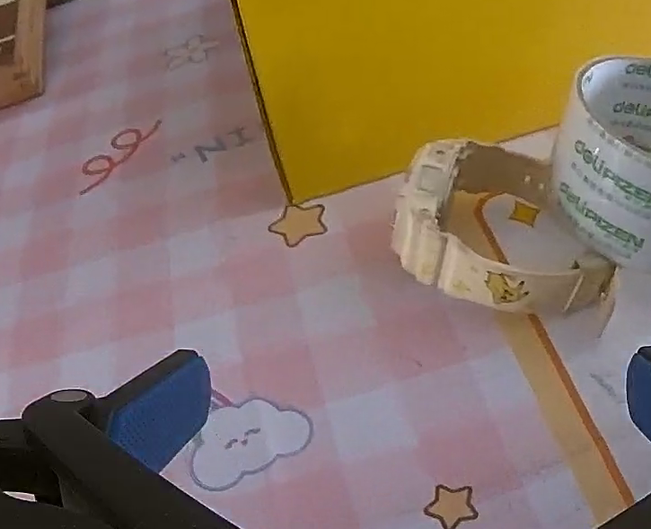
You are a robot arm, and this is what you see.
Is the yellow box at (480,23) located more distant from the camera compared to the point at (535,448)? yes
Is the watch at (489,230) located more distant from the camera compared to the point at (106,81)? no
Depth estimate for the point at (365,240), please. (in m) 0.282 m
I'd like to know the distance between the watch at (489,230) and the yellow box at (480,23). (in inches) 3.4 in
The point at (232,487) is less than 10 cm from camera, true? no
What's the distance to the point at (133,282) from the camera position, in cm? 29.2 cm
